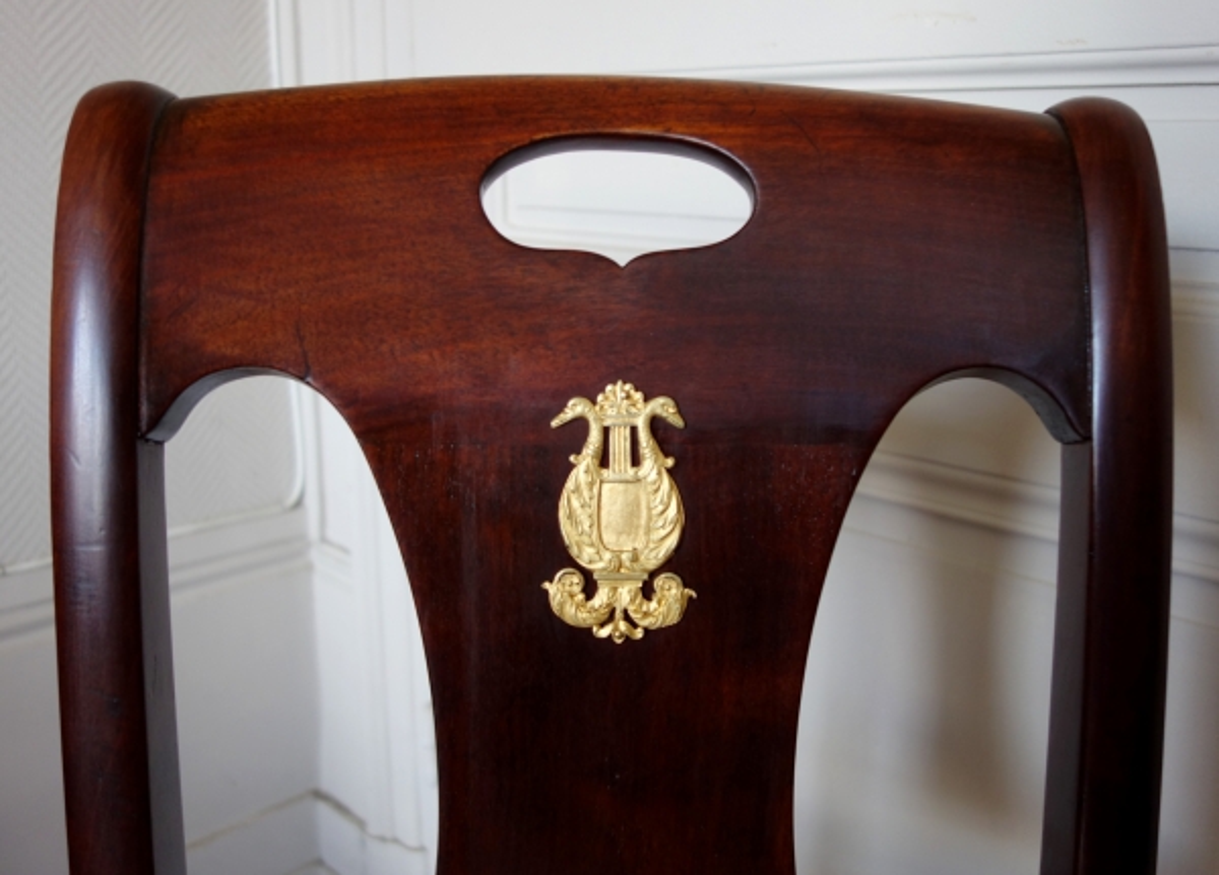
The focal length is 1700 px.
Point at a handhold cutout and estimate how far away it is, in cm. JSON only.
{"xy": [618, 195], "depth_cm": 69.1}
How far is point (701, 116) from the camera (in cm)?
44.0
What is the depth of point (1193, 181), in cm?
52.8
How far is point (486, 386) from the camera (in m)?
0.437
